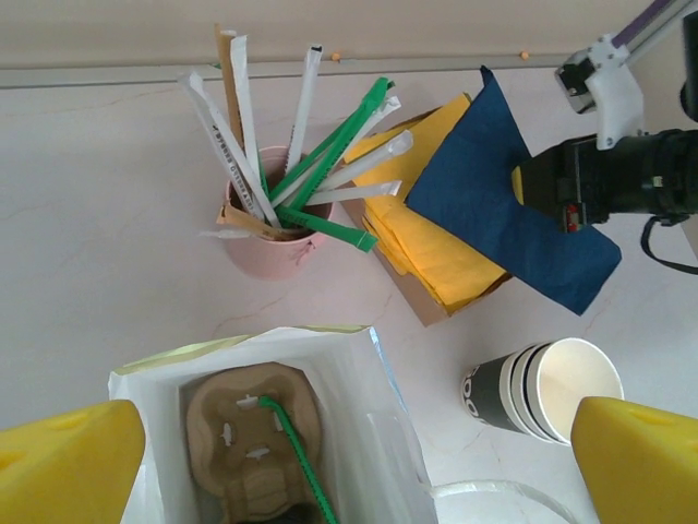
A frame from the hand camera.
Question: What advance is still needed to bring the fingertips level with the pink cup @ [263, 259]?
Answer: 29.1 centimeters.

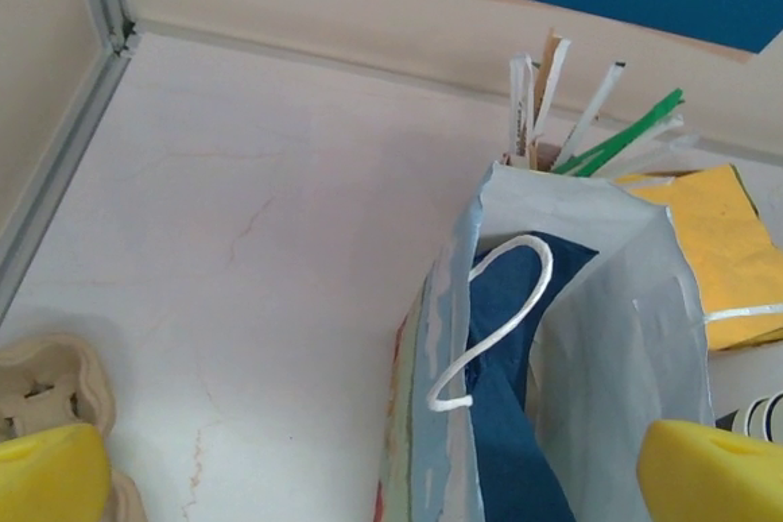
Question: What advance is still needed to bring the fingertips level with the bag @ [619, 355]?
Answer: 20.6 centimeters.

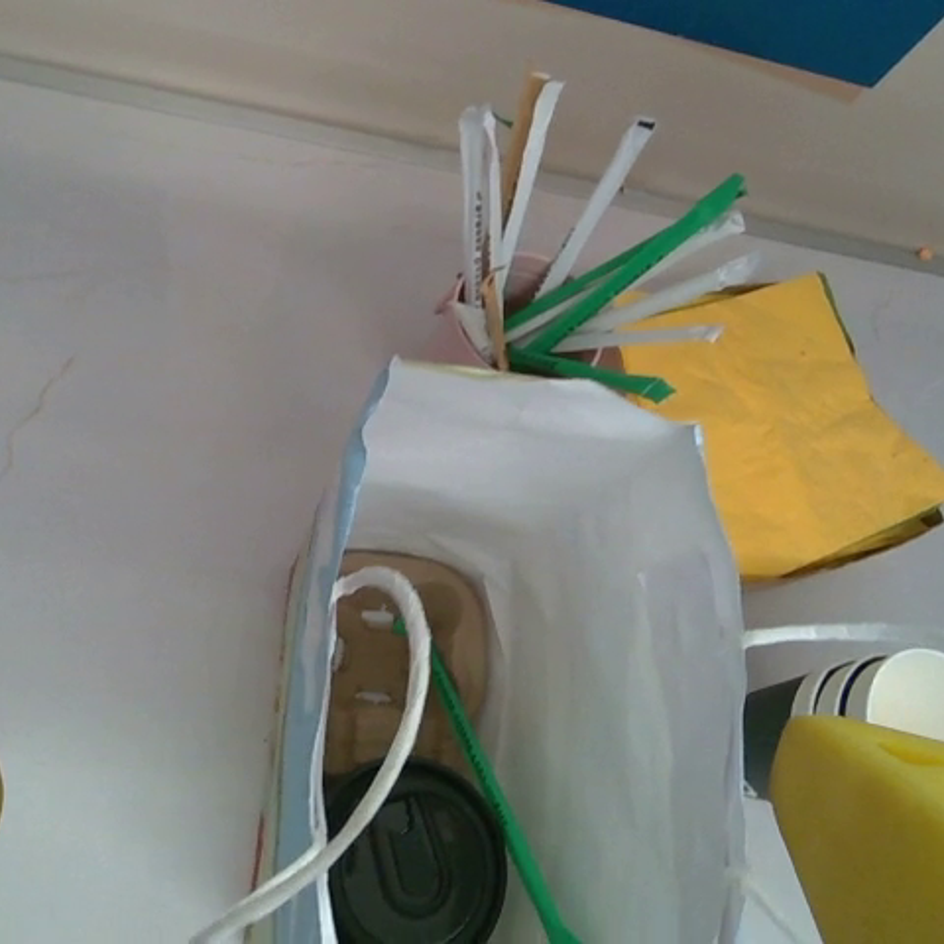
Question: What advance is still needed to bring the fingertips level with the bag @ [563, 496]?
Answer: 22.4 centimeters.

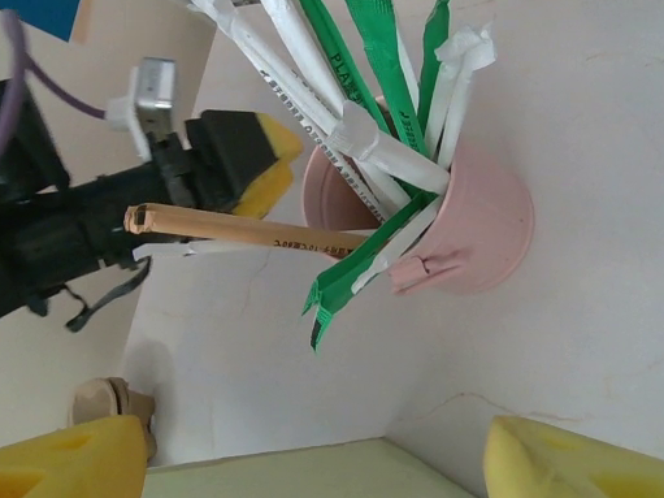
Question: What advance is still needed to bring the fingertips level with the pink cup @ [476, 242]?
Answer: 17.7 centimeters.

